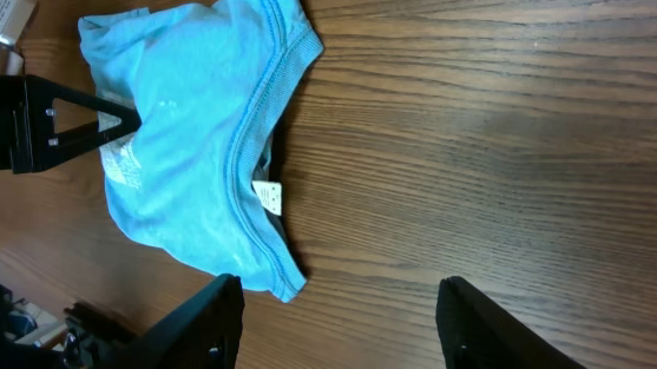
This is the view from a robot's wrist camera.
**Question:** In gripper-forward terms, how far away is the blue cloth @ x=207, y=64 from the tips?
(A) 1184 millimeters (B) 661 millimeters (C) 369 millimeters (D) 206 millimeters
**Answer:** D

**Question:** Up or down in the image to point at the blue cloth?
(A) down (B) up
**Answer:** B

**Question:** From the wrist camera, does the blue cloth show up left or right of the gripper?
(A) right (B) left
**Answer:** B

